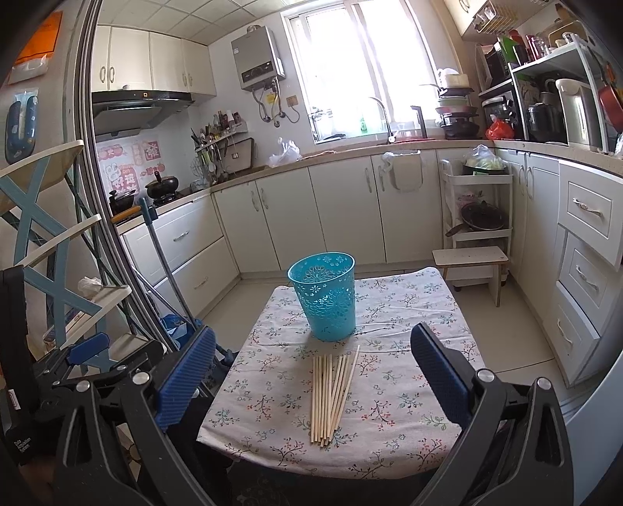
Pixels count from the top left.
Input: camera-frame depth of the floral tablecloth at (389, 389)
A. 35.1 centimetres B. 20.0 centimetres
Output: A.
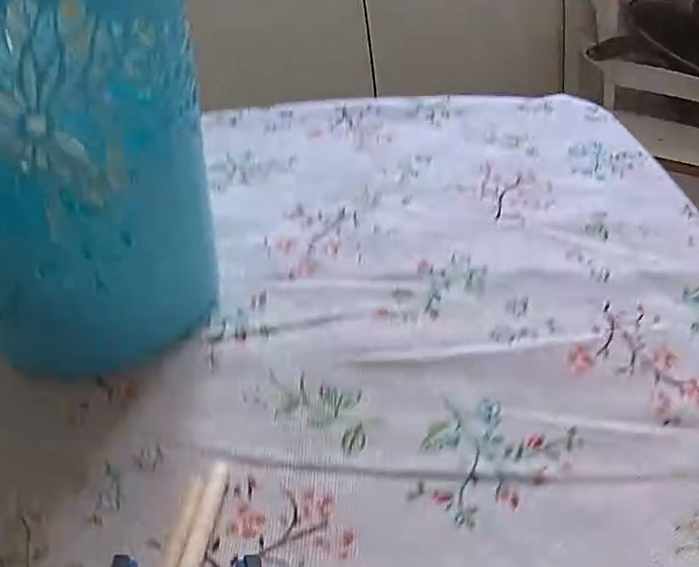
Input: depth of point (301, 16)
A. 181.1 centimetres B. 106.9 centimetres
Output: B.
